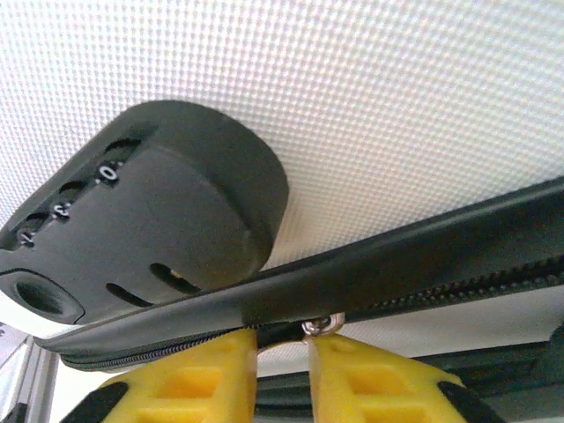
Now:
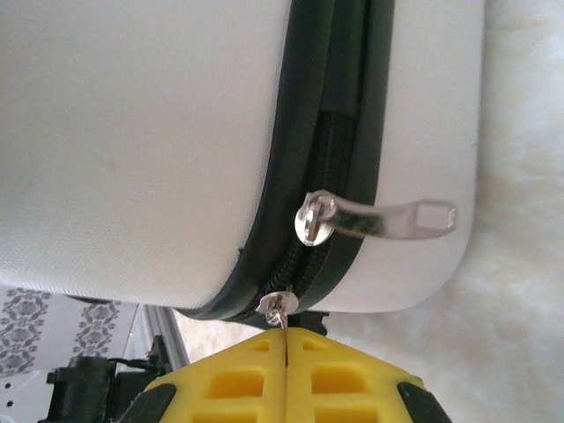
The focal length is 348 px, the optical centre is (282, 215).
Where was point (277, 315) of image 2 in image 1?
moved
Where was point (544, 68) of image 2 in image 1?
out of view
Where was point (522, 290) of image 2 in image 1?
out of view
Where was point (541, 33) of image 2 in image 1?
out of view
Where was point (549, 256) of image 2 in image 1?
out of view
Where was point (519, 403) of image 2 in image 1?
out of view
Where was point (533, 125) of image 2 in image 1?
out of view
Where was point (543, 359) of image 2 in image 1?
out of view
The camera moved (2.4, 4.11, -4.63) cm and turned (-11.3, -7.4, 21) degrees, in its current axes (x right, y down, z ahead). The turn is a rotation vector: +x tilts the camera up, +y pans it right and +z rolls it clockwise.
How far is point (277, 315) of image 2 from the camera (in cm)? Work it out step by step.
In image 1: it moved, so can't triangulate
Depth by eye: about 9.6 cm
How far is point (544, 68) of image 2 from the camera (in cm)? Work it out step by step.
In image 1: out of view, so can't triangulate
Depth by eye: about 15.6 cm
